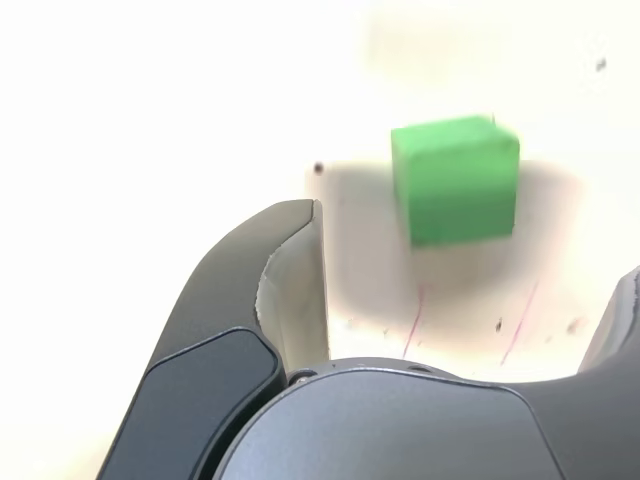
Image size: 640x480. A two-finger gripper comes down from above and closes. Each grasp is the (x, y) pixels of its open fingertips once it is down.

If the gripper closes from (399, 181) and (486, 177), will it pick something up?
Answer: No

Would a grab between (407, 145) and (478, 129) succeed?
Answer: No

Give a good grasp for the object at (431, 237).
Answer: [[351, 187], [536, 171]]

